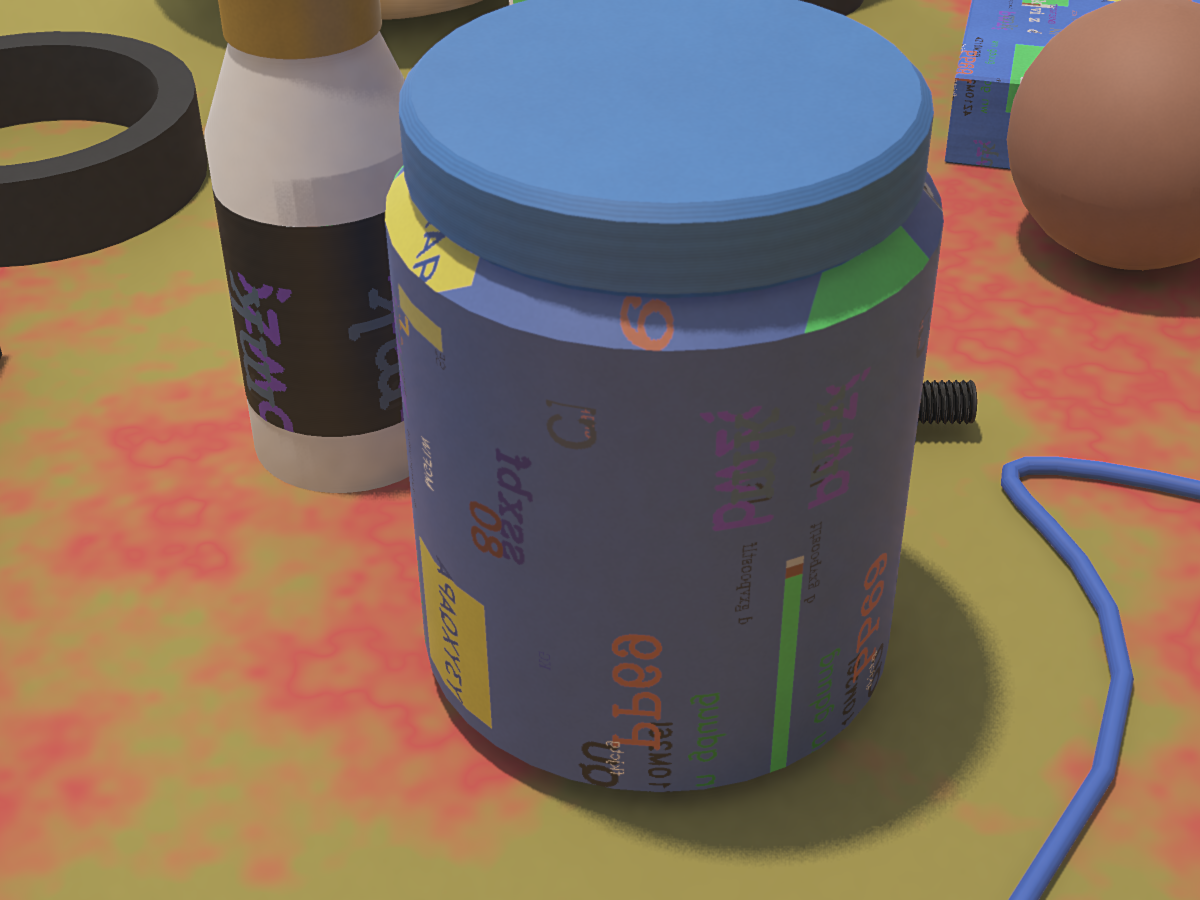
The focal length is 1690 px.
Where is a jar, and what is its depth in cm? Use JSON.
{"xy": [661, 375], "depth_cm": 23.6}
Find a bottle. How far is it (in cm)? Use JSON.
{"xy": [311, 235], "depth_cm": 32.5}
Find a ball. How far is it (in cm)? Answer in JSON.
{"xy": [1115, 135], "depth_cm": 39.3}
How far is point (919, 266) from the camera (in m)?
0.25
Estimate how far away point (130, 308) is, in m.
0.42
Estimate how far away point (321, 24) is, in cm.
30.8
